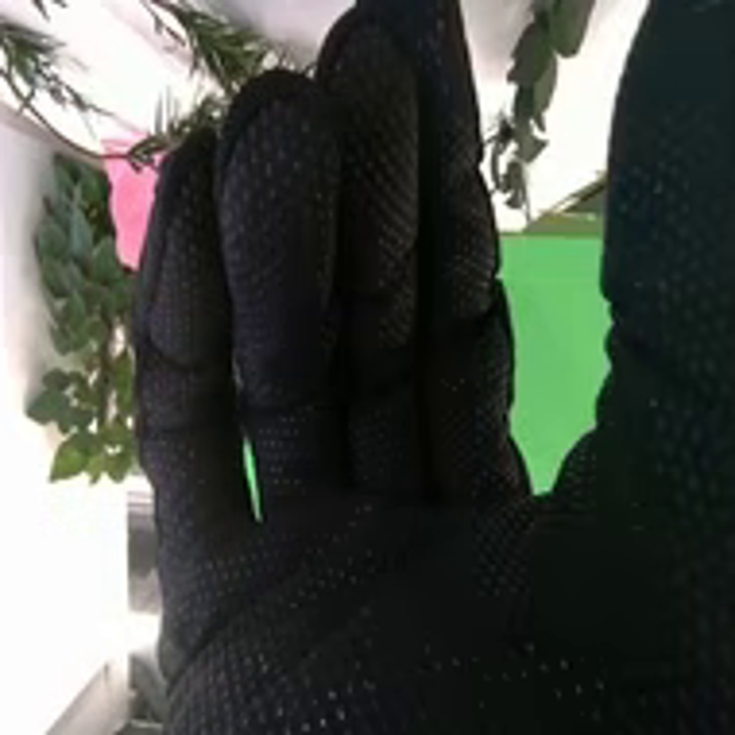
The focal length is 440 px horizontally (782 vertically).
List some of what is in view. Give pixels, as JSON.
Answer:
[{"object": "pink flower", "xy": [133, 210]}]

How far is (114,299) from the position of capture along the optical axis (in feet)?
8.037

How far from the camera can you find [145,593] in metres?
3.073

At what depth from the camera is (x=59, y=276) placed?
2374 mm

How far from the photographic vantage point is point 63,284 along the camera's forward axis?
2.379m

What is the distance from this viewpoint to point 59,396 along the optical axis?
2384mm
